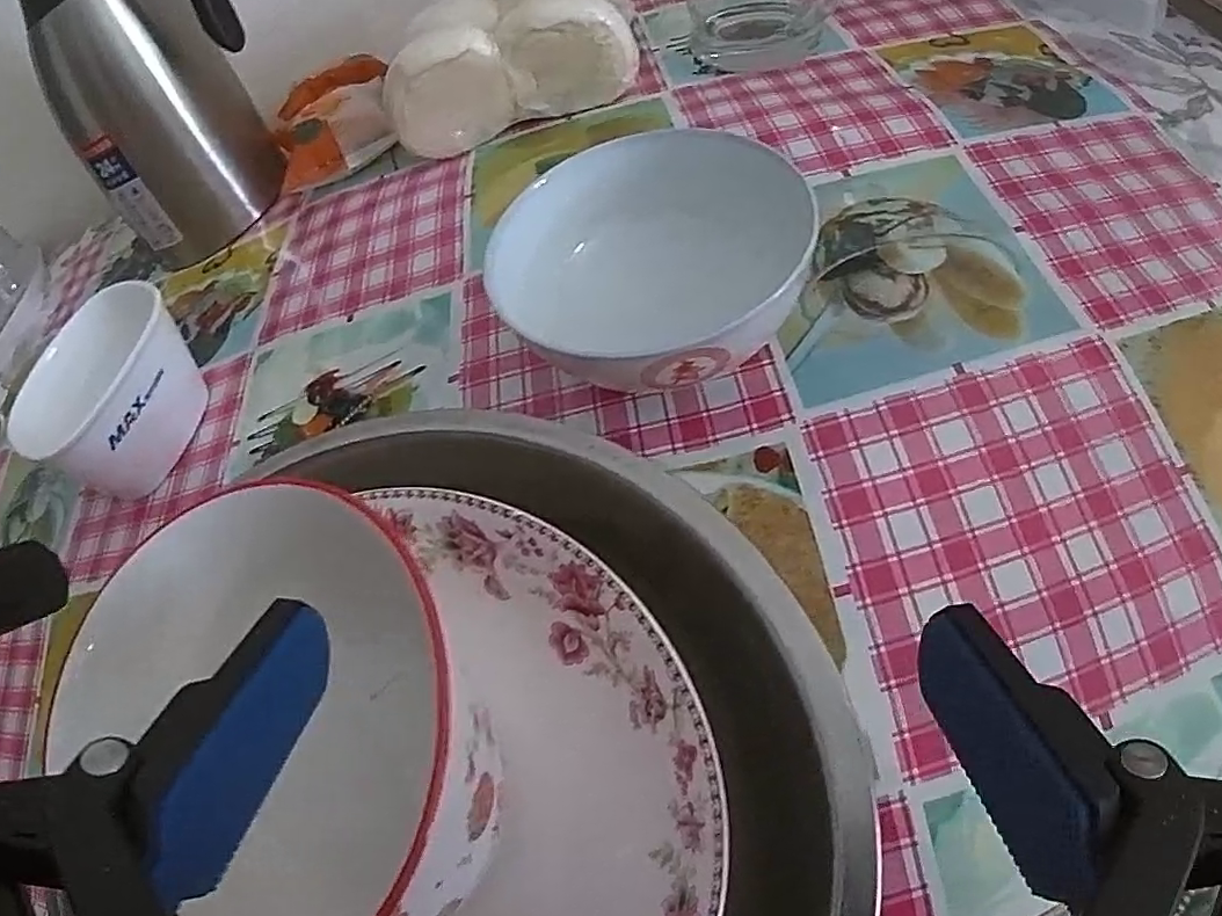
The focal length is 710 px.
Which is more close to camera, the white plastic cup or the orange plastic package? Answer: The white plastic cup
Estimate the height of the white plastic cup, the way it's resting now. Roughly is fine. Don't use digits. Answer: Six centimetres
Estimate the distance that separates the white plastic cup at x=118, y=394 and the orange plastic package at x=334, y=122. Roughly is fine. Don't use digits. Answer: Twenty-three centimetres
